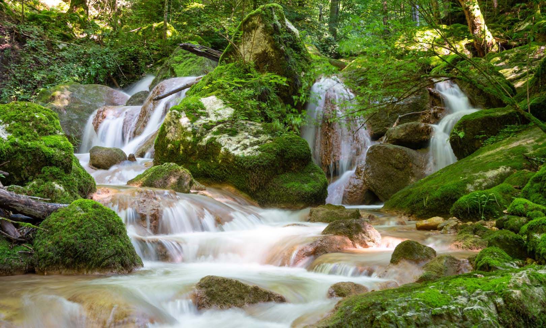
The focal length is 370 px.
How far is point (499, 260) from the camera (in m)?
3.271
